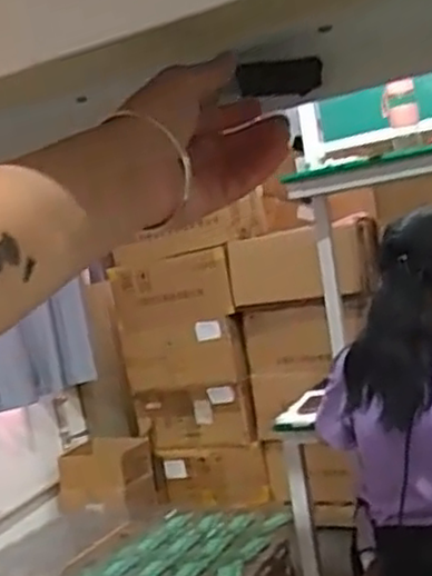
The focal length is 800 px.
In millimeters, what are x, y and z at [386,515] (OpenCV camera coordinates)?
(333, 448, 1535)

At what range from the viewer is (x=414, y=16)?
1.486 feet

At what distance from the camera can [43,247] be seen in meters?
0.323

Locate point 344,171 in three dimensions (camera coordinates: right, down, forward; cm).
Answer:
(33.5, -29.8, 216.6)

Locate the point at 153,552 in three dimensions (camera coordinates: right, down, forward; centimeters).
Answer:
(-16.8, 70.7, 205.0)

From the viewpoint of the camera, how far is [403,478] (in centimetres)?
149.2

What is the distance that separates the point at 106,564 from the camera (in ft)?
6.542

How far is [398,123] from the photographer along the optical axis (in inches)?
88.04

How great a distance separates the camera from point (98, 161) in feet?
1.235

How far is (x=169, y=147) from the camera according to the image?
0.391 m

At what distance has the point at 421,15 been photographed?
45.2 cm

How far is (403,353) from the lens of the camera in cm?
148.9
